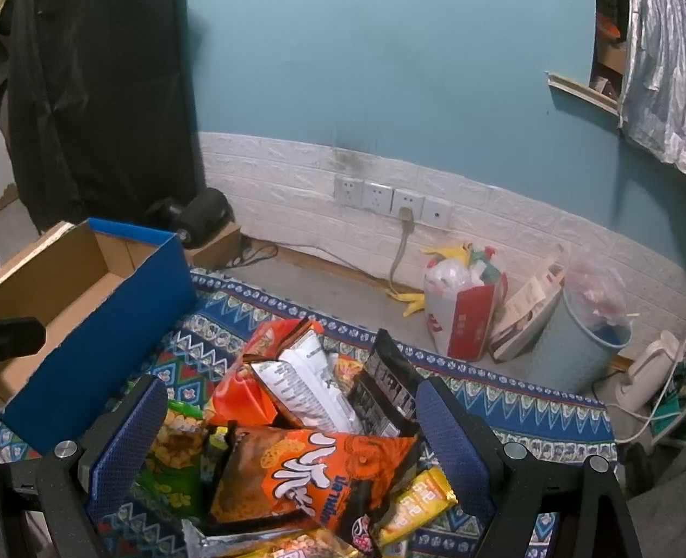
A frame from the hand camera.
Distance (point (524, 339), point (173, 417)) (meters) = 0.86
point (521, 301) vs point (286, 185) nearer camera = point (521, 301)
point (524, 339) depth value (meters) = 0.81
